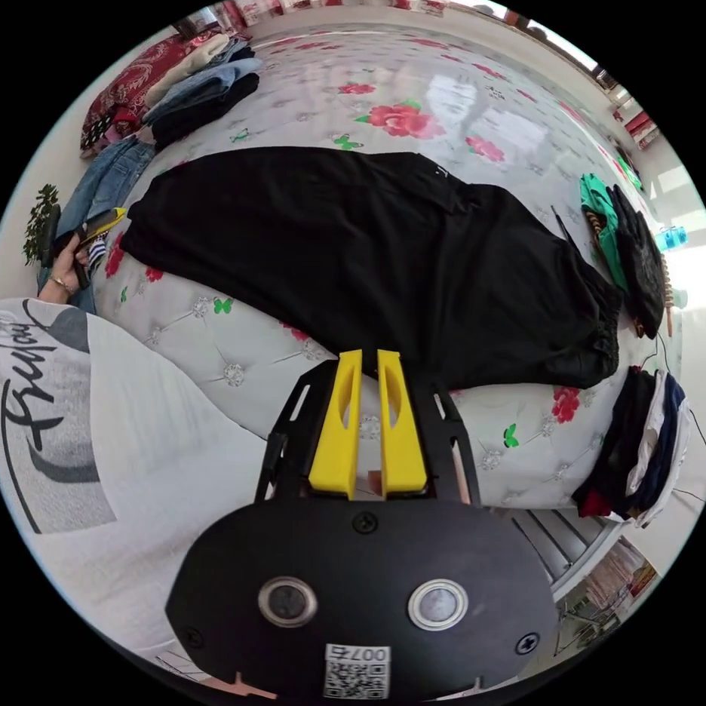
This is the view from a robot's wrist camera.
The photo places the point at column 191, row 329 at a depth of 271 mm.
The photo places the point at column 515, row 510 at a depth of 262 mm.
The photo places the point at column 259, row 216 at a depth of 258 mm.
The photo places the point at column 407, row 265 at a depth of 243 mm.
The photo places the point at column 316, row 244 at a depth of 253 mm.
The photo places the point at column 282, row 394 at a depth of 263 mm.
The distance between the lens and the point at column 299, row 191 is 252 mm.
